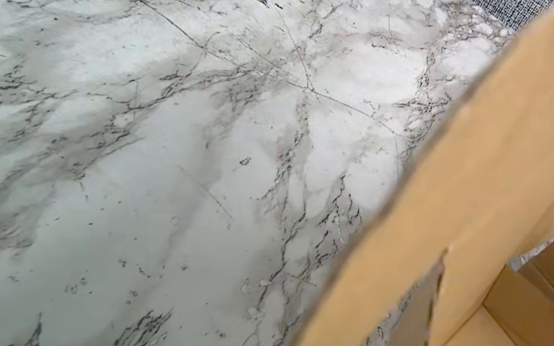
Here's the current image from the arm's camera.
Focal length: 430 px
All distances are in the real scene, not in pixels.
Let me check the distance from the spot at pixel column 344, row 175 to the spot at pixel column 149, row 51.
182 mm
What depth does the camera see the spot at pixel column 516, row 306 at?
257 mm
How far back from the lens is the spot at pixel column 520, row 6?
595 mm
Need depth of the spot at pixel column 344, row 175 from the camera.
345 mm
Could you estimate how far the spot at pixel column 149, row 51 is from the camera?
384 mm
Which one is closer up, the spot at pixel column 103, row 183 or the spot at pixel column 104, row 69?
the spot at pixel column 103, row 183
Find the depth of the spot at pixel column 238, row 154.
339 mm
